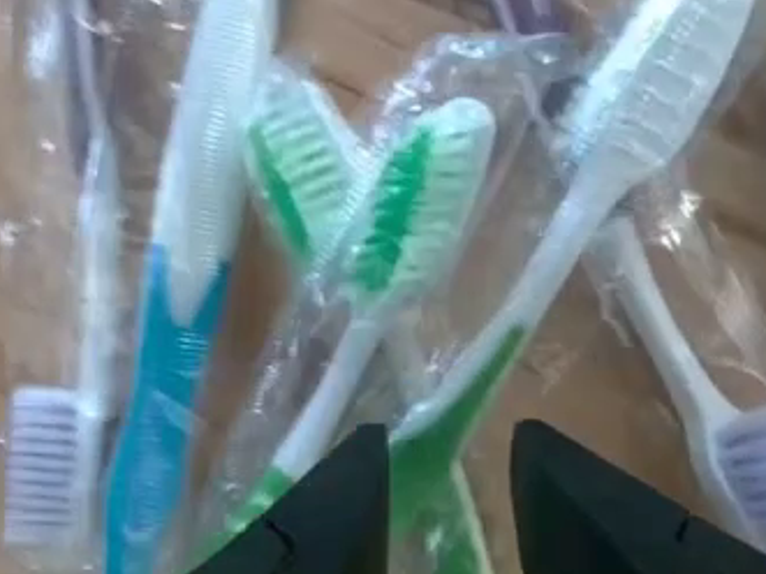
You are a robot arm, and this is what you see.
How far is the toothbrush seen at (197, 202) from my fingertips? 5.7 cm
